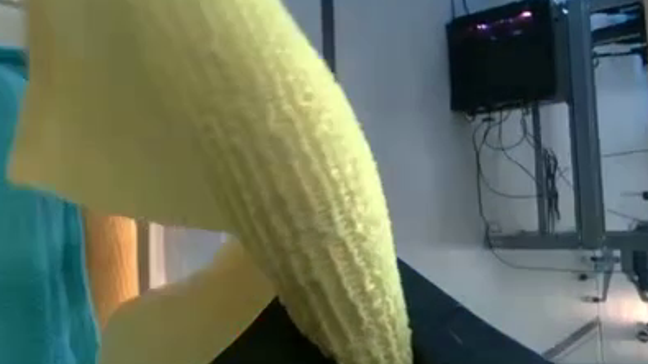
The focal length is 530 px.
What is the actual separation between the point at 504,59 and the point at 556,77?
0.773ft

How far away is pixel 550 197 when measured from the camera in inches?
111.09

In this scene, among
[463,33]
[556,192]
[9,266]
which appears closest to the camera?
[9,266]

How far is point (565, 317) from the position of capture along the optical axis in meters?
3.593

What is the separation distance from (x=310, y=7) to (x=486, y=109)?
3.674 ft

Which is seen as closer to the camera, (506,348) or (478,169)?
(506,348)

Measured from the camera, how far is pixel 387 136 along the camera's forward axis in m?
2.068

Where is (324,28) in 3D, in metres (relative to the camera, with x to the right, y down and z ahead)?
(-0.003, -0.523, 1.810)

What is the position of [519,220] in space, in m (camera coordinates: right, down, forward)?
(1.070, 0.212, 2.996)

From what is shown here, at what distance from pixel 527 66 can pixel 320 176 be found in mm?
2501

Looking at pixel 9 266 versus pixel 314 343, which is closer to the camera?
pixel 314 343

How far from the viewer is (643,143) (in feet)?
8.405

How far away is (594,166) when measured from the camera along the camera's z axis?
7.439 ft

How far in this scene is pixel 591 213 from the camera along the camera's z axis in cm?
228.8

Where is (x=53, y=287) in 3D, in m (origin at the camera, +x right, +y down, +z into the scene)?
(-0.118, 0.046, 0.225)

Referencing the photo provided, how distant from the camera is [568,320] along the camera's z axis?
11.969 ft

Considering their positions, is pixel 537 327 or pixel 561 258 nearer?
pixel 537 327

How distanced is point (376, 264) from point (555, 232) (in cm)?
290.4

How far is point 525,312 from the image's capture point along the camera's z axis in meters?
3.066

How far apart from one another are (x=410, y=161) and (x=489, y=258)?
0.856m

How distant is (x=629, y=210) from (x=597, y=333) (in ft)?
6.025

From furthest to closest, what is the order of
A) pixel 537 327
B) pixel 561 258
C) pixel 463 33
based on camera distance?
pixel 561 258 > pixel 537 327 > pixel 463 33

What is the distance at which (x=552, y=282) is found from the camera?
11.258 feet
